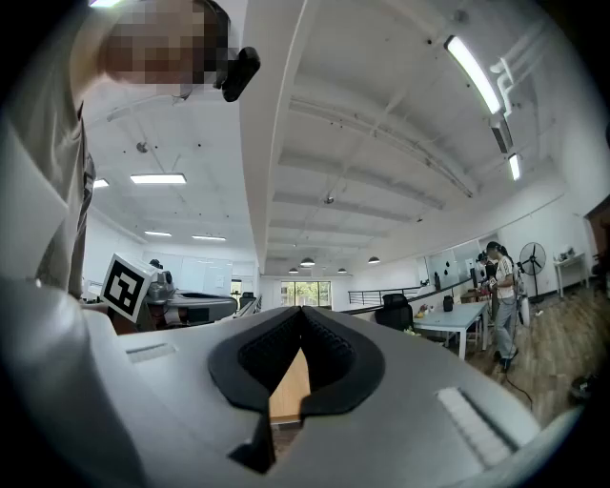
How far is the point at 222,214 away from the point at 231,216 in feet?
1.014

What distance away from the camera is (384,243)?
21.229 feet

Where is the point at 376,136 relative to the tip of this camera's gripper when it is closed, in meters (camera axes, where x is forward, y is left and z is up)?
(1.767, -1.134, 1.683)

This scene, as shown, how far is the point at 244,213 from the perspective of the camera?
4663mm

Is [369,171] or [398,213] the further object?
[398,213]

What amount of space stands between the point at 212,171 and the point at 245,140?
2742mm

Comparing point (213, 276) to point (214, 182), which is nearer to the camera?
point (214, 182)

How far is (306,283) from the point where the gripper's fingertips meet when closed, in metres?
8.141

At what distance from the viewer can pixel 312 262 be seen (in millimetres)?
5097

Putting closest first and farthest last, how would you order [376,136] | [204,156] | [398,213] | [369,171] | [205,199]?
[376,136] < [204,156] < [369,171] < [205,199] < [398,213]

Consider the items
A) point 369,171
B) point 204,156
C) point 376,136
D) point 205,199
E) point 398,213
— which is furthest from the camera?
point 398,213

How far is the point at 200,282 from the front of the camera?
15.319ft

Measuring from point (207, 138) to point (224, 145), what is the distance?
34.9 cm

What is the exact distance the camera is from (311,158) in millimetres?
2680

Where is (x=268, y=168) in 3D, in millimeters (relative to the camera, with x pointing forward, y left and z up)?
(1074, 299, 571)

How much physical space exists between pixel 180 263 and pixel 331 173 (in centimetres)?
619.1

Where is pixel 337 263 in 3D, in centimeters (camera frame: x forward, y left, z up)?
(830.7, -192.6, -146.1)

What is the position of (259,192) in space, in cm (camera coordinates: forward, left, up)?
(134.3, 44.9, 46.1)

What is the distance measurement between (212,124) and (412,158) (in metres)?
3.738

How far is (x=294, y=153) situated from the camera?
2561mm

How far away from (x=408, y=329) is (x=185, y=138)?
176.84 inches

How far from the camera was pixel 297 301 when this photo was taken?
7372 mm

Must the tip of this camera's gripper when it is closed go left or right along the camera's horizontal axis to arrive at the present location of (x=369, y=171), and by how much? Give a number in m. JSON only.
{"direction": "right", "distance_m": 1.463}

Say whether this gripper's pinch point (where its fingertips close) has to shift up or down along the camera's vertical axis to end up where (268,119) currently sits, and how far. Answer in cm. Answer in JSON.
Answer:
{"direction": "up", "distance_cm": 77.9}

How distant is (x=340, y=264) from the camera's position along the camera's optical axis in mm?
8311

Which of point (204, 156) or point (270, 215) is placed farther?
point (270, 215)

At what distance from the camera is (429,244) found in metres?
4.618
